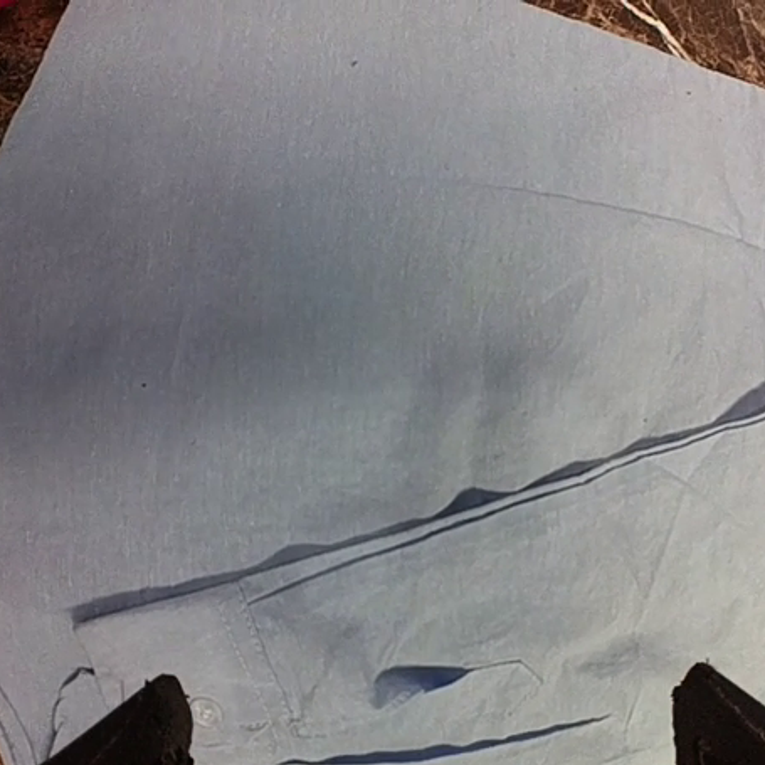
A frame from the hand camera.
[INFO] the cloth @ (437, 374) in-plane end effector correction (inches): 0.1 to the right, 0.7 up
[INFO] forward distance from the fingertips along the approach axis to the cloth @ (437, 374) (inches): 4.8
